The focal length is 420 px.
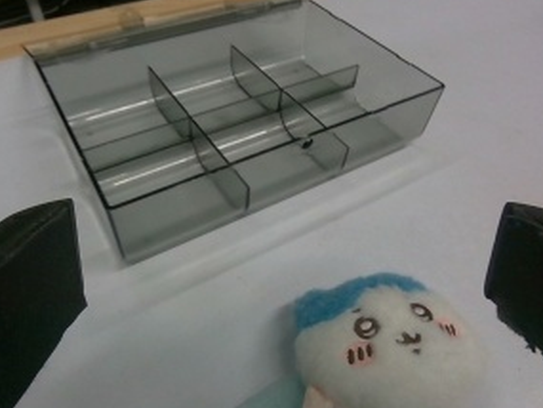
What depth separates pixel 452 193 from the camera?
23.4 cm

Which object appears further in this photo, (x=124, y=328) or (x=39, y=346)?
(x=124, y=328)

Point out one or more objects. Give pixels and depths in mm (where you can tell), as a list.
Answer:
- smoky clear divided box (241,143)
- plush toy (387,347): 136 mm

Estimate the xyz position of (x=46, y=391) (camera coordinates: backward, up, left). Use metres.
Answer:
(-0.145, -0.069, 0.082)

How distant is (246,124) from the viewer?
24.8cm

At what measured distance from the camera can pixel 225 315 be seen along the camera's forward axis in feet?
0.565

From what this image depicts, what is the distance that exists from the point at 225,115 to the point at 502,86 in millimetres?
212

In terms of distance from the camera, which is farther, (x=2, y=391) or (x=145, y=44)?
(x=145, y=44)

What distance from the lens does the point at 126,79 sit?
0.250 meters

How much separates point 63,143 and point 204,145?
0.091 meters

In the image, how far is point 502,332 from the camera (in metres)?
0.179

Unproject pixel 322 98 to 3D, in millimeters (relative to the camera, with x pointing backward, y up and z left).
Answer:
(-265, 67, -32)

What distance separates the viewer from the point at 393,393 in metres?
0.129

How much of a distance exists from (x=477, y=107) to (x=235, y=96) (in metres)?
0.167

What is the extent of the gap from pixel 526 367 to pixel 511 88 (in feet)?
0.723

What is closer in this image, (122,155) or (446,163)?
(122,155)

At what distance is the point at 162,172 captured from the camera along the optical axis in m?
0.218

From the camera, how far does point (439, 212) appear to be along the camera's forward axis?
223 mm
